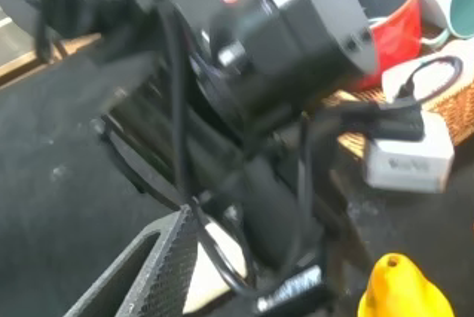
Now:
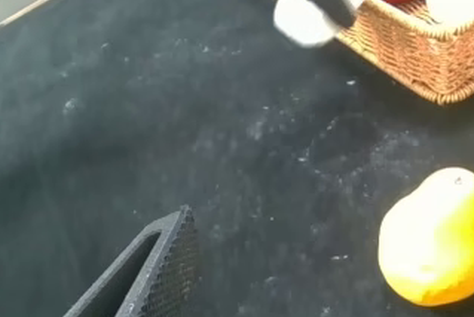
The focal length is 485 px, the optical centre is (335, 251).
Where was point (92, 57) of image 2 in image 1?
[79, 127]
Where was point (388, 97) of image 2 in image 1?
[351, 171]
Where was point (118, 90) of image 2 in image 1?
[103, 158]
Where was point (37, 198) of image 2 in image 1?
[24, 258]
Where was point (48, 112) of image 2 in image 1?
[35, 177]
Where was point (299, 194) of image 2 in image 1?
hidden
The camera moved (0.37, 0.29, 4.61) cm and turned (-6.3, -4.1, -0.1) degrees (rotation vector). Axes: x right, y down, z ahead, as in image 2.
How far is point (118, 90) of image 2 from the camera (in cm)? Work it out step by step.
Match in image 1: (103, 158)
Lens distortion: small
Corrected for the turn = (103, 158) rotated by (6.3, 4.1, 0.1) degrees = (139, 105)
Shift in x = 139 - 118 = 21 px
Pixels from centre = 139 - 335 = -196 px
Depth = (focal length × move right - pixels from centre × move ahead) / shift = (485 × 0.37 - (-196) × 4.61) / 21 = (179.45 - (-903.56)) / 21 = 1083.01 / 21 = 51.6 cm
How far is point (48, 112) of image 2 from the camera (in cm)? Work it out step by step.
Match in image 1: (35, 177)
Lens distortion: small
Corrected for the turn = (35, 177) rotated by (6.3, 4.1, 0.1) degrees = (75, 125)
Shift in x = 75 - 48 = 27 px
Pixels from centre = 75 - 335 = -260 px
Depth = (focal length × move right - pixels from centre × move ahead) / shift = (485 × 0.37 - (-260) × 4.61) / 27 = (179.45 - (-1198.6)) / 27 = 1378.05 / 27 = 51.0 cm
